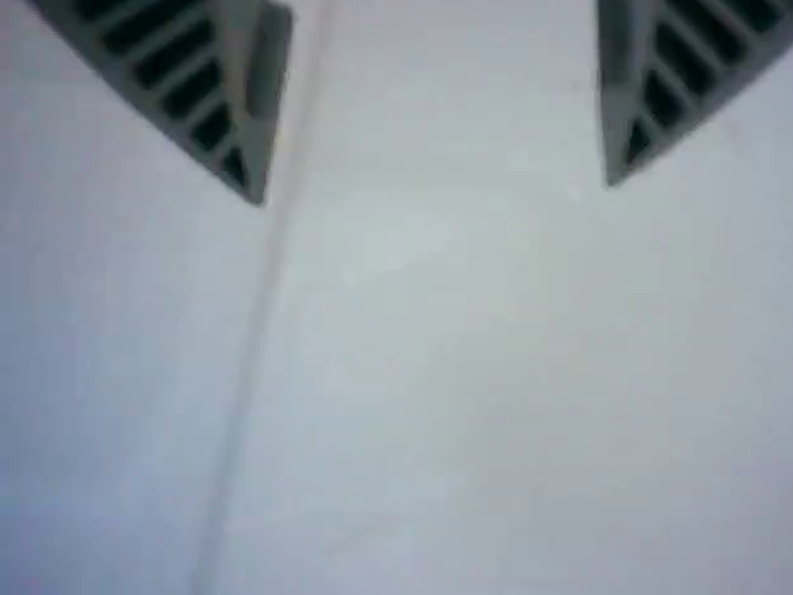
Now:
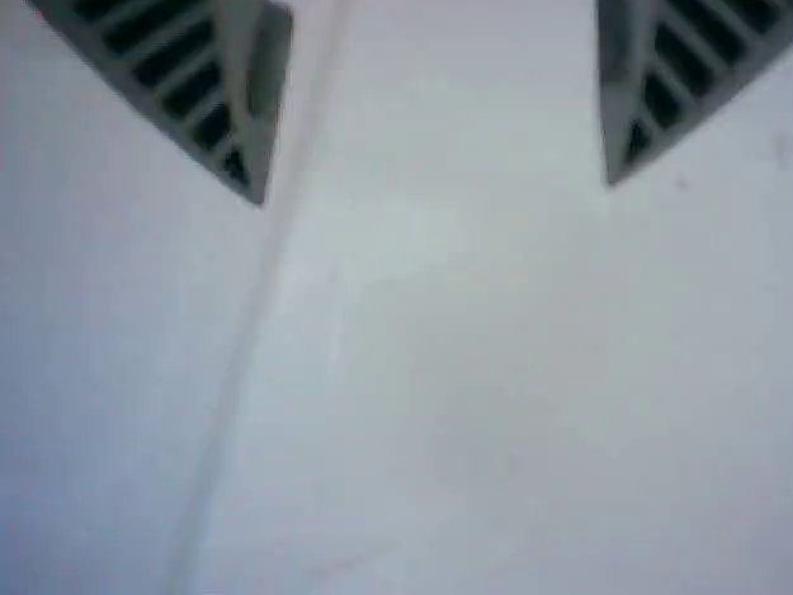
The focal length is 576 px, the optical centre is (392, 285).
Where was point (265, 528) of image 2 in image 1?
[294, 527]
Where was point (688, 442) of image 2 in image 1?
[688, 427]
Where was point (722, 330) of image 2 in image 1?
[712, 320]
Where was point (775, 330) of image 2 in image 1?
[764, 317]
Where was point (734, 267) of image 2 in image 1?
[719, 259]
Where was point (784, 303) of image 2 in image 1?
[770, 291]
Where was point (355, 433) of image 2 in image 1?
[373, 434]
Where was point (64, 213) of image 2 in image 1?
[96, 245]
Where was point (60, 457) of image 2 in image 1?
[102, 469]
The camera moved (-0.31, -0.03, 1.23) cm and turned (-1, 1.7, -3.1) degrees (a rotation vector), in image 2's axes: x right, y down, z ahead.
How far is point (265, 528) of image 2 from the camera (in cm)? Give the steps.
In image 1: (294, 527)
Lens distortion: small
Corrected for the turn = (294, 527) rotated by (1, -1.7, 3.1) degrees = (264, 511)
Shift in y = 511 - 528 = -17 px
Pixels from centre = 511 - 285 = 226 px
Depth = (focal length * move down - pixels from centre * move ahead) / shift = (576 * (-0.03) - 226 * 1.23) / (-17) = (-17.28 - 277.98) / (-17) = -295.26 / (-17) = 17.4 cm
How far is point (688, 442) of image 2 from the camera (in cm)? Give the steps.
In image 1: (688, 427)
Lens distortion: small
Corrected for the turn = (688, 427) rotated by (1, -1.7, 3.1) degrees = (658, 429)
Shift in x = 658 - 688 = -30 px
Pixels from centre = 658 - 392 = 266 px
Depth = (focal length * move right - pixels from centre * move ahead) / shift = (576 * (-0.31) - 266 * 1.23) / (-30) = (-178.56 - 327.18) / (-30) = -505.74 / (-30) = 16.9 cm
